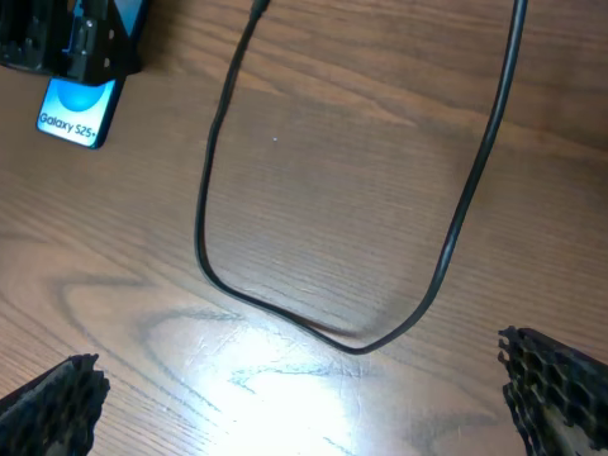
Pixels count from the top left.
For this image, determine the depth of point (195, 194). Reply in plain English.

About 0.336m from the camera.

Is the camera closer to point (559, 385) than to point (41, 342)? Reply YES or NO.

YES

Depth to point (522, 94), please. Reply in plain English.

That's 0.288m.

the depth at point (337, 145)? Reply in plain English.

0.313m, roughly.

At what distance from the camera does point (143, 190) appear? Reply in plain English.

0.347m or so.

